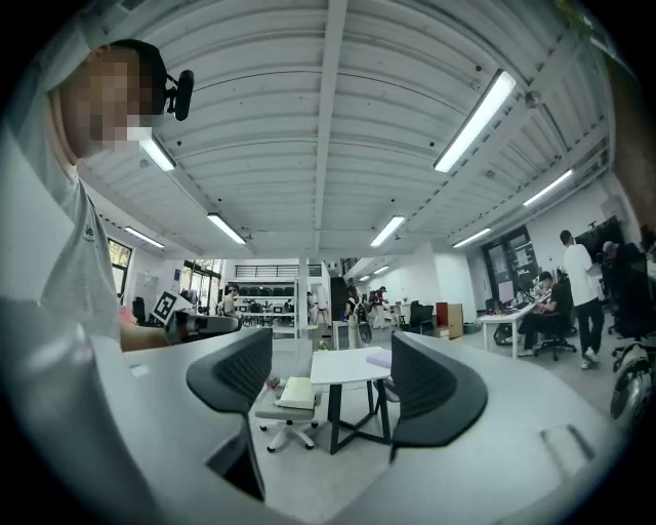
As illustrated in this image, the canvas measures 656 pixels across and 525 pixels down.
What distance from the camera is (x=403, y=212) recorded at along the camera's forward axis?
2.949 meters

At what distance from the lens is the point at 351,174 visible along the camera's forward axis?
2.033 metres

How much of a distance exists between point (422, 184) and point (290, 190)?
212.8 cm

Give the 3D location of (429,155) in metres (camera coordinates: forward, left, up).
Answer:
(1.603, -1.336, 1.341)

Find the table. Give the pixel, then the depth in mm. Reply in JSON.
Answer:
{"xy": [343, 366], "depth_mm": 1063}

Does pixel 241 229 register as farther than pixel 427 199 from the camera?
Yes

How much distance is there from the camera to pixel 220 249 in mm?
4470

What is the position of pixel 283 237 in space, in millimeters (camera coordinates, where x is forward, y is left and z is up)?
(3958, 1181, 521)

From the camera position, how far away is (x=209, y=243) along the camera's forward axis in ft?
12.946

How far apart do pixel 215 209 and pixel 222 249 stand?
2.408 meters

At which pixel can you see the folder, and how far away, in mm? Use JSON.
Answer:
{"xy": [381, 357], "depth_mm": 1089}

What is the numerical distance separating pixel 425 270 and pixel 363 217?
9.472 ft

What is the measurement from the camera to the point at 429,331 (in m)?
3.426

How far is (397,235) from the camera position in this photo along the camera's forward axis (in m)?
3.260

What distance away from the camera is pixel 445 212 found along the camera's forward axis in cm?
287.4

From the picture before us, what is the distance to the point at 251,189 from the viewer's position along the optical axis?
2.186 m

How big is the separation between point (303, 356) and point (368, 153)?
2421 millimetres

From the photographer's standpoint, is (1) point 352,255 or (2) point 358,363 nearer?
(2) point 358,363

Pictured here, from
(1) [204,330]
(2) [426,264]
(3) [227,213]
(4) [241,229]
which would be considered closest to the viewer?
(1) [204,330]
